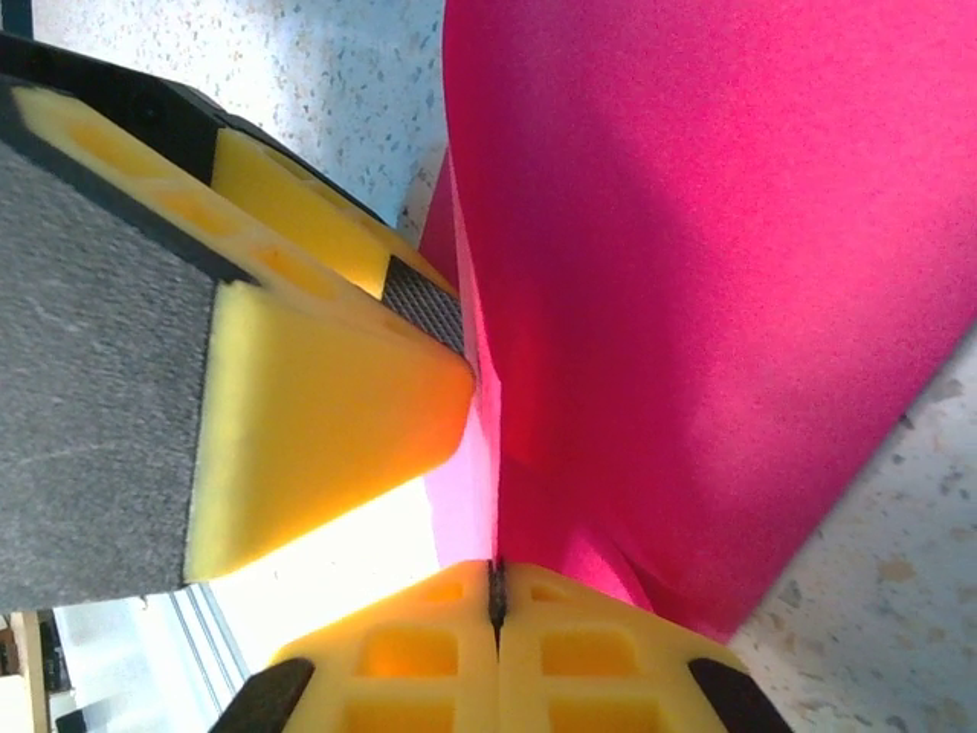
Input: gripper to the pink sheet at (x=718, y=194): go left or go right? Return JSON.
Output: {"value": "right"}
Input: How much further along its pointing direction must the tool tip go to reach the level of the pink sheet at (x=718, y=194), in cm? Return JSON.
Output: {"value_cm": 1.5}
